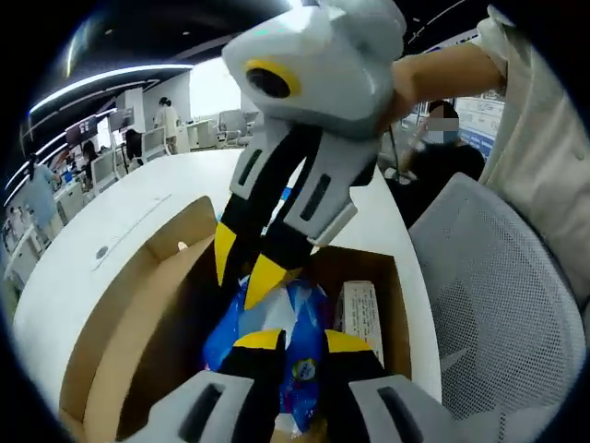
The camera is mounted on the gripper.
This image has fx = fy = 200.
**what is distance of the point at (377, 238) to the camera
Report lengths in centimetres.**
approx. 30.8 cm

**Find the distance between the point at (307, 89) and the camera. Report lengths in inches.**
approx. 2.6 in

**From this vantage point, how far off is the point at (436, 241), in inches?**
approx. 10.8 in

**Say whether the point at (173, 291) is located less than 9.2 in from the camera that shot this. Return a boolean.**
true

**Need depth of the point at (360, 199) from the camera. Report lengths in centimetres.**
approx. 41.0 cm

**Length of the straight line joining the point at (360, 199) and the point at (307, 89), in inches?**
approx. 14.5 in

